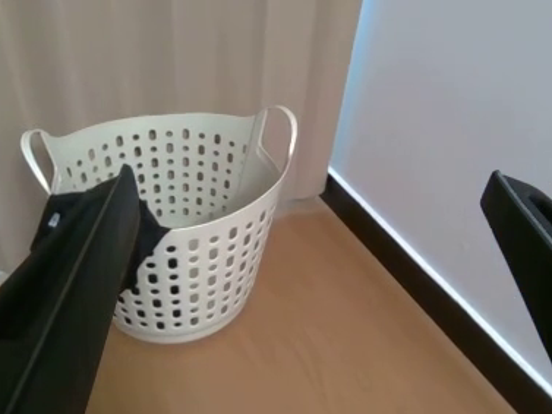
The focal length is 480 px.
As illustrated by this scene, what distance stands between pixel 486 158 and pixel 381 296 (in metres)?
0.41

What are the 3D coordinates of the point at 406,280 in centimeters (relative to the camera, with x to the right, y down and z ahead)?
(30.2, 16.9, 110.1)

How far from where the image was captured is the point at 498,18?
75.3 centimetres

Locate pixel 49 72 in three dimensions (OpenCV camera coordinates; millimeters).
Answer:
(-393, -234, 829)

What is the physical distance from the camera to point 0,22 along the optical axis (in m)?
0.77

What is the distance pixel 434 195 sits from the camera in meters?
0.97

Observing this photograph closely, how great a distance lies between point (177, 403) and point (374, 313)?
452mm

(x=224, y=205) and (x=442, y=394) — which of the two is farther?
(x=224, y=205)

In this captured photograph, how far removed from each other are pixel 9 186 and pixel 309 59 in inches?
26.24

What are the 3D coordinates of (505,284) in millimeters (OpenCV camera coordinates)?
(415, 140, 856)

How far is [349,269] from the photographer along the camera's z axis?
114.6 cm

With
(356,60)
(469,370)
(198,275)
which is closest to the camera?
(198,275)

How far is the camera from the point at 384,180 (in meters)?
1.11

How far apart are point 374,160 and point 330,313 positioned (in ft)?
1.21

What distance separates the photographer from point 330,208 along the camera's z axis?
1.32m

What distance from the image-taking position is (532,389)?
2.787ft

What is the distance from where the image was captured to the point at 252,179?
101.3 centimetres

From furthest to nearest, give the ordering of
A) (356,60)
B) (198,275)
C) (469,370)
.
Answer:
(356,60), (469,370), (198,275)

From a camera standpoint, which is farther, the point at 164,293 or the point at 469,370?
the point at 469,370

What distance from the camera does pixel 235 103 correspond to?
1041 millimetres

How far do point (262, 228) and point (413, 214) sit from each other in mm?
377

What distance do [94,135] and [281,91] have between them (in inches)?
16.02

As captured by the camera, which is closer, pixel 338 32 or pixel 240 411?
pixel 240 411
